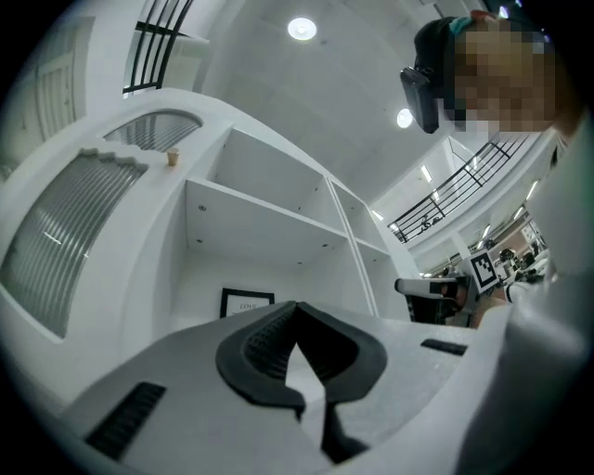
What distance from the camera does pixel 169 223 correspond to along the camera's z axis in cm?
16.5

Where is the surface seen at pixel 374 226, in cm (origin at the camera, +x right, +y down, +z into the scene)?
(36.7, -4.5, 60.9)

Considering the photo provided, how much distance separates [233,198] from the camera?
0.228 metres

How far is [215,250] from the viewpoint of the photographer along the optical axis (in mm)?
349

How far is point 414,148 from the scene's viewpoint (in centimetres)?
335.3

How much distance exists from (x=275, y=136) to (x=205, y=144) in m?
1.399

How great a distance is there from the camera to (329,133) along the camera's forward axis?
3.560 m

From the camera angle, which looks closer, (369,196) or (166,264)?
(166,264)

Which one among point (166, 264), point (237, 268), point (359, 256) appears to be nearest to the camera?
point (166, 264)

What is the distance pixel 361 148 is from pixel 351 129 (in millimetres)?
777

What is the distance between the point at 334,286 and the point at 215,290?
32.1cm

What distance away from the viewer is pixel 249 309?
1.152 ft

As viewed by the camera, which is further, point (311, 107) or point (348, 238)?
point (311, 107)

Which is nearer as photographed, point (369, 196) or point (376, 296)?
point (376, 296)

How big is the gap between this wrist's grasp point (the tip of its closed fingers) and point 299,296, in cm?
38.3

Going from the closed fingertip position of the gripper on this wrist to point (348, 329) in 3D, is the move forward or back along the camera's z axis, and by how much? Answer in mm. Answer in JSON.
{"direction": "back", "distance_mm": 47}

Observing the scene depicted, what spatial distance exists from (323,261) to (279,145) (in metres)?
1.291

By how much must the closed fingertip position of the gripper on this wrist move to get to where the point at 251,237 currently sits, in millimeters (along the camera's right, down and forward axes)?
(-115, -50, 212)

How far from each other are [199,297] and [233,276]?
0.109 metres

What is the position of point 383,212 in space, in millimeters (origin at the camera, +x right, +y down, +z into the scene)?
(3411, -920, 4933)

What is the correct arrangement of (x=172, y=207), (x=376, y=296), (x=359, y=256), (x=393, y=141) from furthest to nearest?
(x=393, y=141), (x=376, y=296), (x=359, y=256), (x=172, y=207)

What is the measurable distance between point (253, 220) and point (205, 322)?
0.906ft

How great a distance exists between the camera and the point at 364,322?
0.217 ft

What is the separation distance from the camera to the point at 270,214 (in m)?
0.269

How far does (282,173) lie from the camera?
51.1cm

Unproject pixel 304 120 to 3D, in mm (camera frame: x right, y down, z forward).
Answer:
(235, -3209, 3214)

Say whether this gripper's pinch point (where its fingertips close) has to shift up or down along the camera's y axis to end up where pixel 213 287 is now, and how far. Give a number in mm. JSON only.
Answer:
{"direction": "down", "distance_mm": 82}
